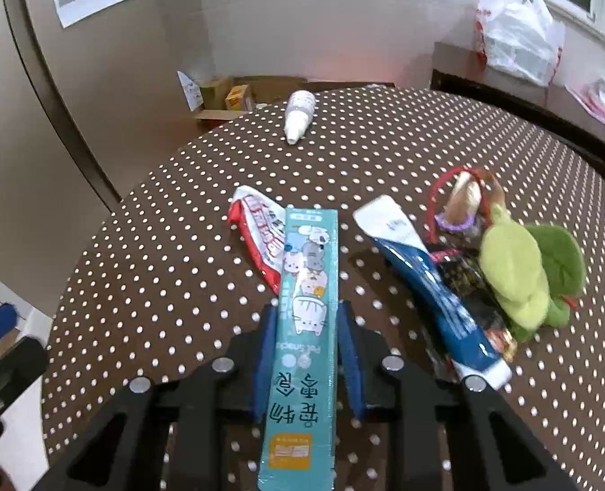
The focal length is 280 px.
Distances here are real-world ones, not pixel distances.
1. How much distance lies between point (x=502, y=295) and point (x=482, y=56), point to point?
about 906 millimetres
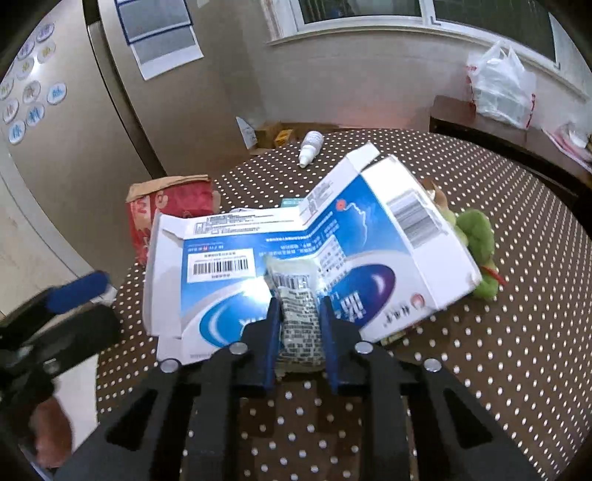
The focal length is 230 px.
2. How much distance lies between point (x=225, y=130) and point (x=192, y=202), point to point?
about 931 millimetres
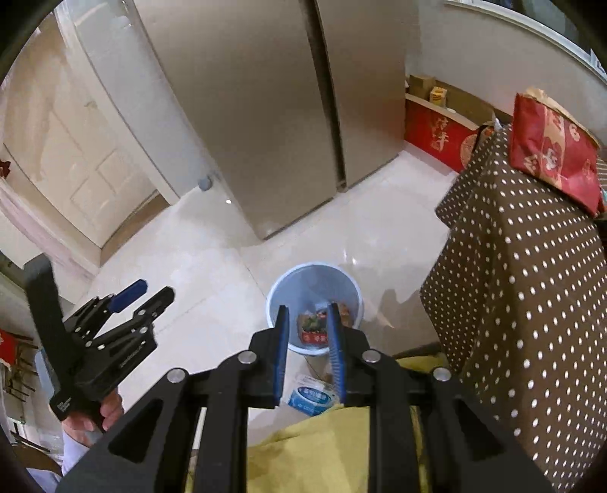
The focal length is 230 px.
3. How much distance lies between point (x=294, y=58) and point (x=261, y=382), point to point?
about 750 millimetres
